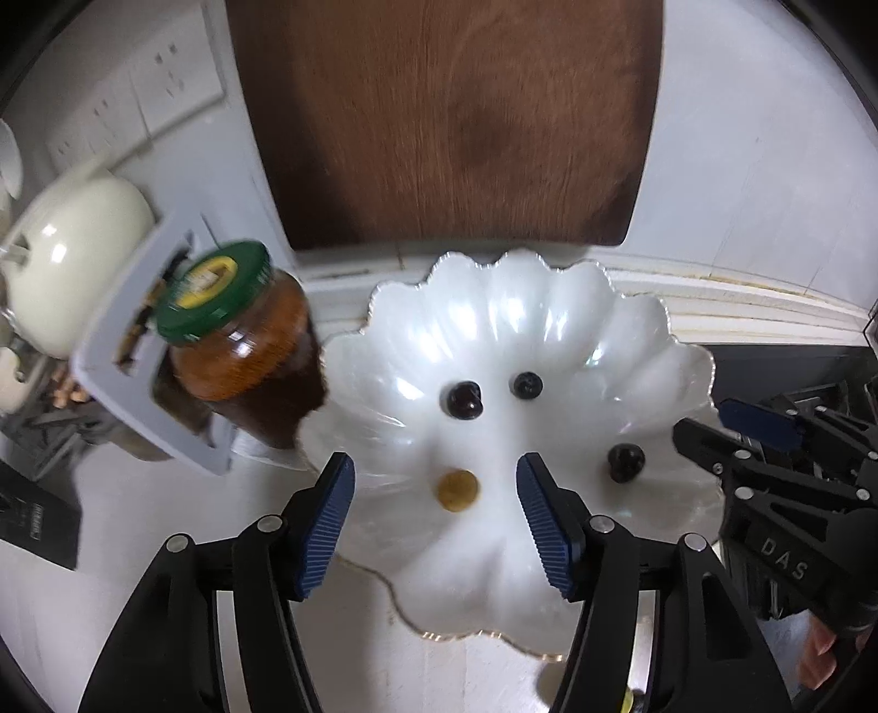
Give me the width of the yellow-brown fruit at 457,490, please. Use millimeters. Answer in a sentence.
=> Measured across, the yellow-brown fruit at 457,490 comes to 29 millimeters.
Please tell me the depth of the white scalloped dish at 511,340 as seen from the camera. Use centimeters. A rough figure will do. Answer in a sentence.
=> The estimated depth of the white scalloped dish at 511,340 from the camera is 28 centimeters.
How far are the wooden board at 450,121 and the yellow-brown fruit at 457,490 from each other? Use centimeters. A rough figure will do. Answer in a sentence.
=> As the crow flies, the wooden board at 450,121 to the yellow-brown fruit at 457,490 is 23 centimeters.
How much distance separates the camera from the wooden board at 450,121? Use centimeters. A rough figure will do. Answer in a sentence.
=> The z-distance from the camera to the wooden board at 450,121 is 16 centimeters.
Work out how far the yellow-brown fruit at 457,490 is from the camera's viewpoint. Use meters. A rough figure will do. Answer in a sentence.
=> Measured from the camera, the yellow-brown fruit at 457,490 is 0.21 meters away.
